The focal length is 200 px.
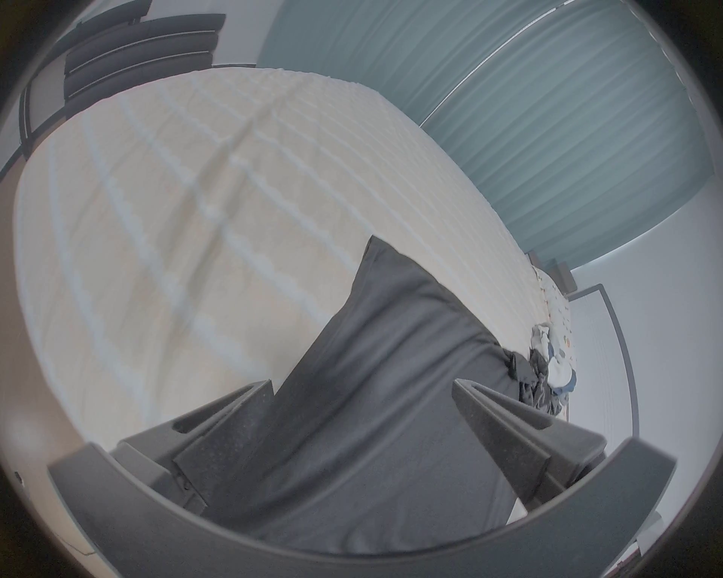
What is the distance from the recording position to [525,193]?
3.446ft

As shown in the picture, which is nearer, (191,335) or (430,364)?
(191,335)

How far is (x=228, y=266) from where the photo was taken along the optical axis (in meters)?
0.153

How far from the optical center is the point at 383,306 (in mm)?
227

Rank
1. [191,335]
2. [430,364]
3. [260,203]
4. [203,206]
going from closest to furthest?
[191,335] → [203,206] → [260,203] → [430,364]

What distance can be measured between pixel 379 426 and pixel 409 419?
0.136ft

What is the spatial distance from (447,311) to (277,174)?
314 millimetres

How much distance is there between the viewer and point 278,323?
162mm

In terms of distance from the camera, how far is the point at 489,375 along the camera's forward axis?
0.299m

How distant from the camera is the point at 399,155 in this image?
468 mm

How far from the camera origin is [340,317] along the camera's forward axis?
19.4cm

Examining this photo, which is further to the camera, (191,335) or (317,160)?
(317,160)

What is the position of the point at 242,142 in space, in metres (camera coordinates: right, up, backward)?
(-0.164, 0.203, -0.204)

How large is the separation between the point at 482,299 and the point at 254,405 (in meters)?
0.461

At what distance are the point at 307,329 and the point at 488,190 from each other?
1.604 metres

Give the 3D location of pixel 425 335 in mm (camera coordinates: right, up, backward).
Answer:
(85, -61, -247)

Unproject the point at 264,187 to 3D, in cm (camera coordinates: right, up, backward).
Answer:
(-11.4, 12.1, -20.2)

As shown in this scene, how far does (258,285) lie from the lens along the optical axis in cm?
16.4

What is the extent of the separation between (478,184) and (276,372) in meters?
1.629

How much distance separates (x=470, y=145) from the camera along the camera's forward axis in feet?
3.393

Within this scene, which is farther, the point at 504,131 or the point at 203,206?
the point at 504,131

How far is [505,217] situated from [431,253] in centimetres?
142.7

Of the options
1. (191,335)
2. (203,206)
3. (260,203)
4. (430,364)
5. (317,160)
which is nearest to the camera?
(191,335)
